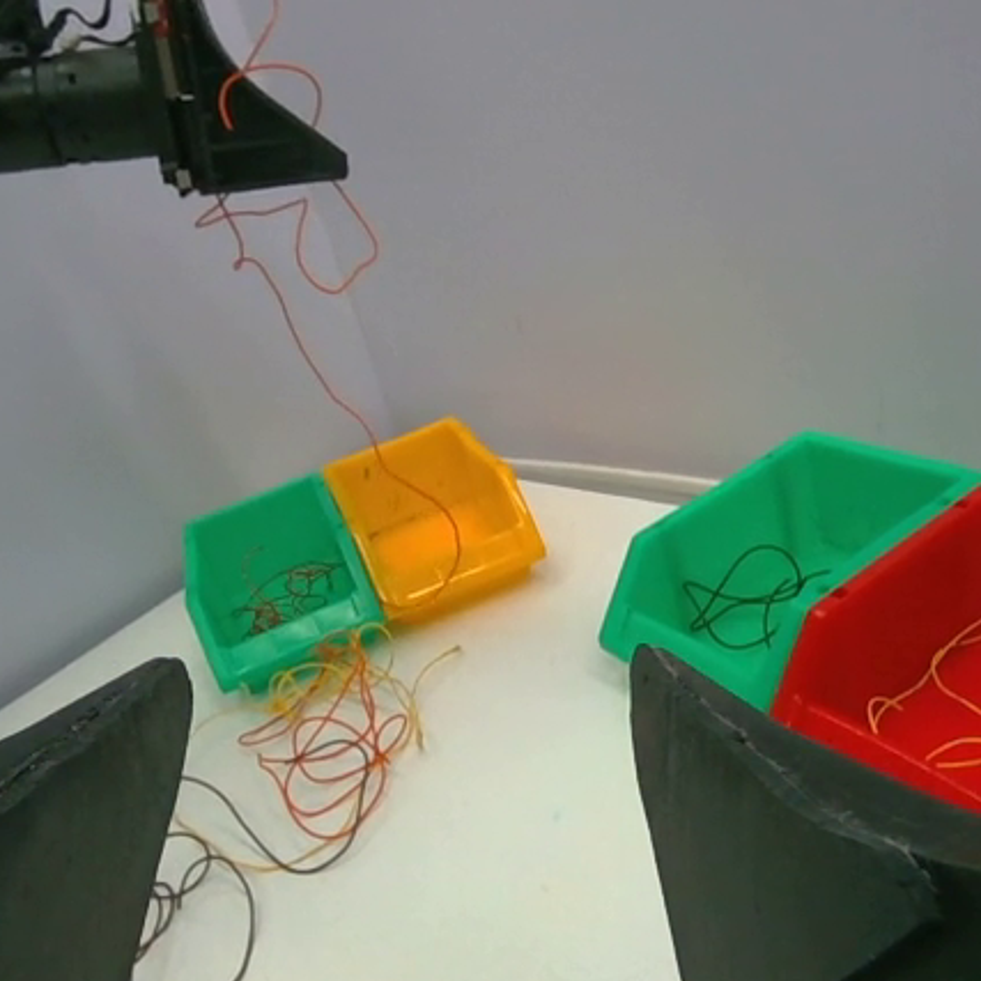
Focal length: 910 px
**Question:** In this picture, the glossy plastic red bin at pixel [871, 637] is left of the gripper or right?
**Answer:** Right.

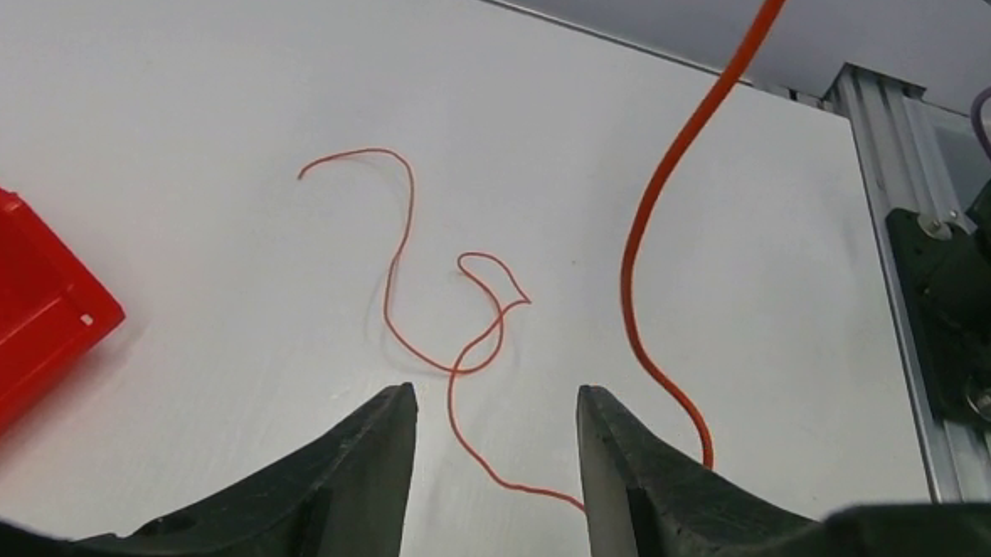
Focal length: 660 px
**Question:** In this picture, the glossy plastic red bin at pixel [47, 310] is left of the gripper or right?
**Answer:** Left.

